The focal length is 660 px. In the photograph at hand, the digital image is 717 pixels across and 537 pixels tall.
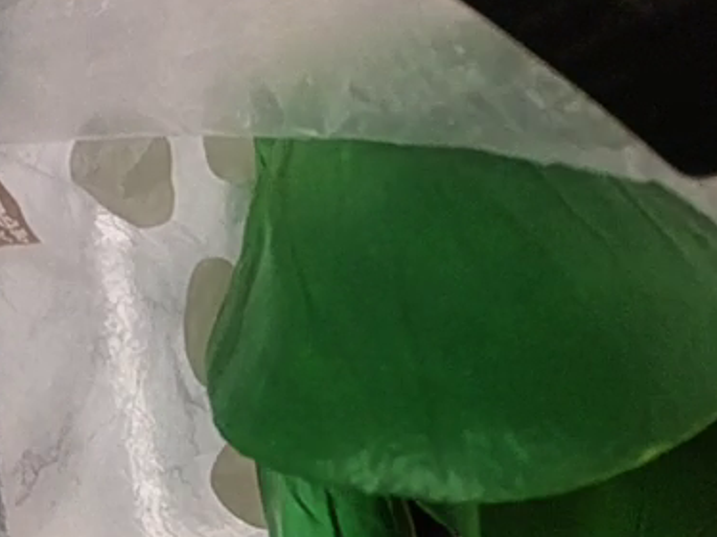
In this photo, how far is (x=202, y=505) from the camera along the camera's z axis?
0.220 metres

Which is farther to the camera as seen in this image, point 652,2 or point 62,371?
point 62,371

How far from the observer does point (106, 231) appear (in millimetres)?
254

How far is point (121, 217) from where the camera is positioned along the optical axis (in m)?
0.256

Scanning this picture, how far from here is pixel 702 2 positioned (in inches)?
1.51

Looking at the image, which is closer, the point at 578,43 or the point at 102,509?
the point at 578,43

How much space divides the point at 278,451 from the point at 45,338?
21.1 centimetres

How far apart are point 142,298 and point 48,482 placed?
0.264 ft

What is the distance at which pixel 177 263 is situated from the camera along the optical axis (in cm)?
24.8

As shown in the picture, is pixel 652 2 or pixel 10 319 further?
pixel 10 319

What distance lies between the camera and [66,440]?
22.9 cm

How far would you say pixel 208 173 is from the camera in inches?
10.18

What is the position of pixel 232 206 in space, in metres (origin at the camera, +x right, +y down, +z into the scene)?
(-0.049, -0.024, 0.254)

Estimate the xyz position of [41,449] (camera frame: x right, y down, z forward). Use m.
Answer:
(-0.123, 0.068, 0.228)

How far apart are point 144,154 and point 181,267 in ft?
0.176

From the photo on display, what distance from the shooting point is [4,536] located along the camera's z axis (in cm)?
21.8

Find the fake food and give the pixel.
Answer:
(487, 336)

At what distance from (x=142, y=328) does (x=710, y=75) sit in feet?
0.751
